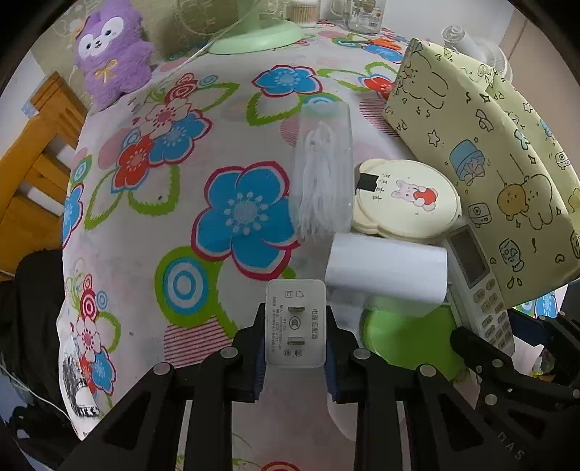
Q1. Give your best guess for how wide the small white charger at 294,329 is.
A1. about 0.026 m

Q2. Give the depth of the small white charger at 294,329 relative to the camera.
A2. about 0.092 m

